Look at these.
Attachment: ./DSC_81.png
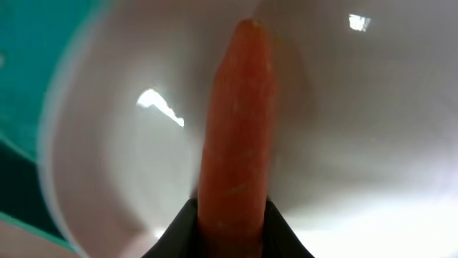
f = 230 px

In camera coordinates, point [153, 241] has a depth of 105 millimetres.
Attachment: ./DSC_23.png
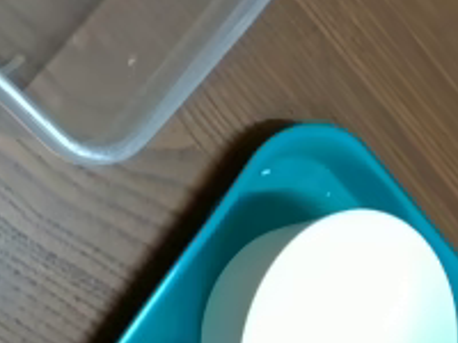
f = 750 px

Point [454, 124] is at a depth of 434 millimetres.
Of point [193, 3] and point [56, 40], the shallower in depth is point [193, 3].
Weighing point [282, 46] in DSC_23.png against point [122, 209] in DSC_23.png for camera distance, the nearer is point [122, 209] in DSC_23.png.
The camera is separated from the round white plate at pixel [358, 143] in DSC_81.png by 79 millimetres.
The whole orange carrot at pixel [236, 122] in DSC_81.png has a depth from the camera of 69 millimetres.
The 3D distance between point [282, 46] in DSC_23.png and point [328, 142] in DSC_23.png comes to 50 millimetres.
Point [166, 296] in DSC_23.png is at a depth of 314 millimetres.
